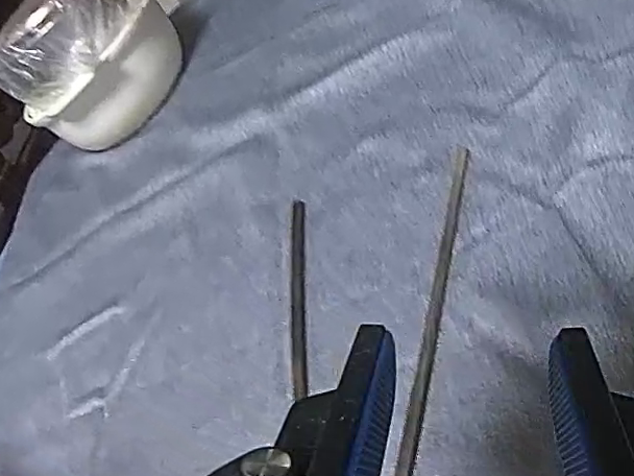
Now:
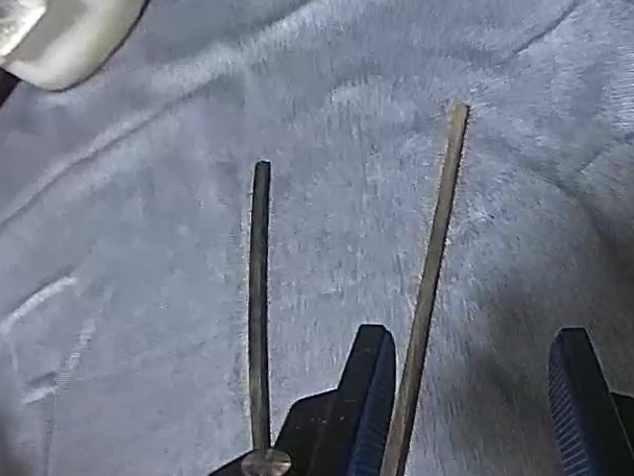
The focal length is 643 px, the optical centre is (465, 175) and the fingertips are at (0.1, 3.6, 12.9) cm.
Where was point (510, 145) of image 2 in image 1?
[501, 177]
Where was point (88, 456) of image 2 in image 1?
[132, 458]
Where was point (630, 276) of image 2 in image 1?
[598, 269]
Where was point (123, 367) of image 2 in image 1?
[171, 376]
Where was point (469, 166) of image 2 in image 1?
[470, 194]
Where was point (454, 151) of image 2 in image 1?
[458, 184]
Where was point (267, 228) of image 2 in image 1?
[304, 252]
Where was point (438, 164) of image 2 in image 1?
[445, 194]
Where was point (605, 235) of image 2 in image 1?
[577, 238]
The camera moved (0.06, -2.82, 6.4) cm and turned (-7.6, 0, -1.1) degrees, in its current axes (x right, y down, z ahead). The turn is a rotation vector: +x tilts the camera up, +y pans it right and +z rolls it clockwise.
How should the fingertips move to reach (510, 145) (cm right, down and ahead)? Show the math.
In image 1: (501, 177)
Lens distortion: small
With the camera's turn undone = (501, 177) rotated by (7.6, 0, 1.1) degrees = (502, 92)
Parallax in y = 92 - 145 = -53 px
Pixels from centre = 92 - 175 = -83 px
Depth = (focal length · move down - pixels from centre · move ahead) / parallax = (643 · (-2.82) - (-83) · 6.4) / (-53) = (-1813.26 - (-531.2)) / (-53) = -1282.06 / (-53) = 24.2 cm
Right of the camera = (x - centre x) · depth / focal length = (510 - 465) · 24.2 / 643 = 1.7 cm
Down from the camera = (y - centre y) · depth / focal length = (145 - 175) · 24.2 / 643 = -1.1 cm
From the fingertips = (right, down, depth) - fingertips = (1.7, -1.1, 24.2) - (0.1, 3.6, 12.9) = (1.6, -4.7, 11.3) cm
Between the fingers? no
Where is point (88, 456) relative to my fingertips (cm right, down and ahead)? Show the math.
In image 1: (132, 458)
Lens distortion: too large to triangulate
Depth by eye ≈ 26.0 cm
Right of the camera ≈ -19.0 cm
Down from the camera ≈ 14.1 cm
From the fingertips = (right, down, depth) - fingertips = (-19.0, 14.1, 26.0) - (0.1, 3.6, 12.9) = (-19.1, 10.5, 13.1) cm
Between the fingers? no
